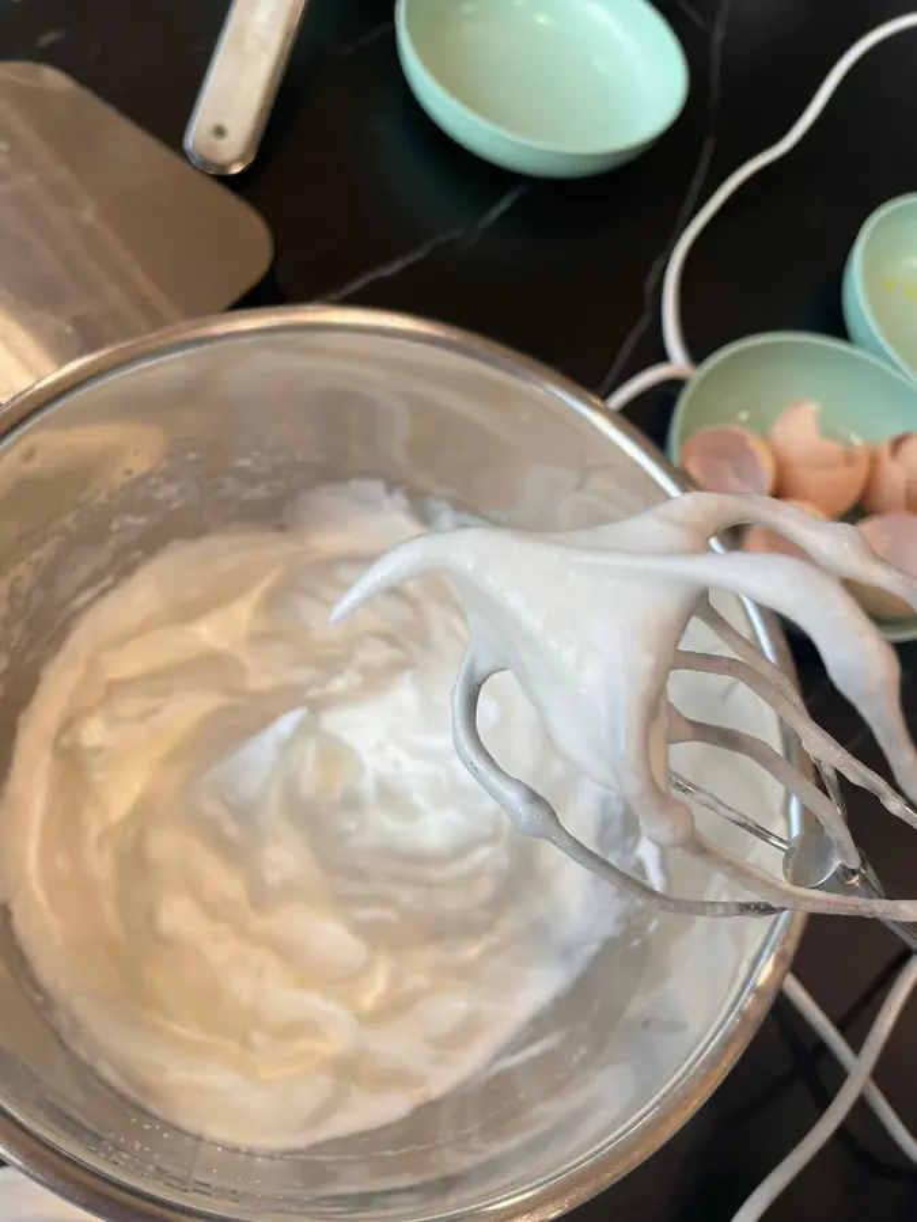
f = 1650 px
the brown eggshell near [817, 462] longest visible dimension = 4.3 cm
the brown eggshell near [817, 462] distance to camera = 61.1 cm
